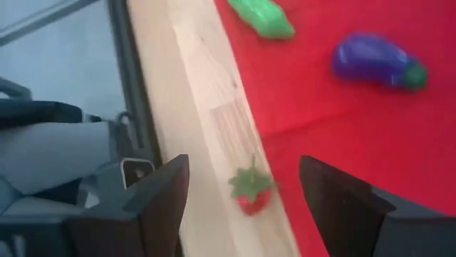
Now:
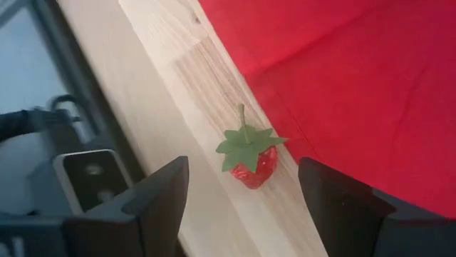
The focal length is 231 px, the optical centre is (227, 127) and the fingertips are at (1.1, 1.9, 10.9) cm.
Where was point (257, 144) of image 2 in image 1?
[258, 184]
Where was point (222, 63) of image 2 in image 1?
[246, 121]
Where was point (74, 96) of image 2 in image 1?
[130, 113]
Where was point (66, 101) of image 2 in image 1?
[125, 117]
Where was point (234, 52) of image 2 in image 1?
[256, 115]
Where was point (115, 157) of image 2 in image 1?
[153, 168]
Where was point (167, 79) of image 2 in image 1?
[204, 122]
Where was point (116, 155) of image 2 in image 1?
[153, 167]
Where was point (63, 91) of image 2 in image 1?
[124, 107]
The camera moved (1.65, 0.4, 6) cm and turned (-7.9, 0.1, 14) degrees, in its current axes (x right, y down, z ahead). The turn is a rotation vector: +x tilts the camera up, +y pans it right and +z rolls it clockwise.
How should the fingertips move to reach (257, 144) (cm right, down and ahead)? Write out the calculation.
Same point in image 1: (258, 184)
Lens distortion: small
Without the rotation = (258, 184) rotated by (7.9, -0.1, -14) degrees = (266, 143)
Disparity in x = 266 − 257 = 9 px, too small to triangulate
Depth by eye ≈ 13.5 cm
Right of the camera = (x − centre x) × depth / focal length = (257 − 227) × 13.5 / 231 = 1.8 cm
Down from the camera = (y − centre y) × depth / focal length = (144 − 127) × 13.5 / 231 = 1.0 cm
Offset = (right, down, depth) − fingertips = (1.8, 1.0, 13.5) − (1.1, 1.9, 10.9) = (0.7, -0.9, 2.6) cm
Would closing now pinch that exact spot? no
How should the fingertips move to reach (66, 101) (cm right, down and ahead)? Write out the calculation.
Same point in image 1: (125, 117)
Lens distortion: small
Without the rotation = (125, 117) rotated by (7.9, -0.1, -14) degrees = (120, 110)
Disparity in x = 120 − 66 = 54 px
Pixels from centre = 120 − 227 = -107 px
Depth = (focal length × move right − pixels from centre × move ahead) / disparity = (231 × 1.65 − (-107) × 6) / 54 = (381.15 − (-642)) / 54 = 1023.15 / 54 = 18.9 cm
Right of the camera = (x − centre x) × depth / focal length = (66 − 227) × 18.9 / 231 = -13.2 cm
Down from the camera = (y − centre y) × depth / focal length = (101 − 127) × 18.9 / 231 = -2.1 cm
Offset = (right, down, depth) − fingertips = (-13.2, -2.1, 18.9) − (1.1, 1.9, 10.9) = (-14.3, -4.0, 8.0) cm
Would closing now pinch that exact spot? no
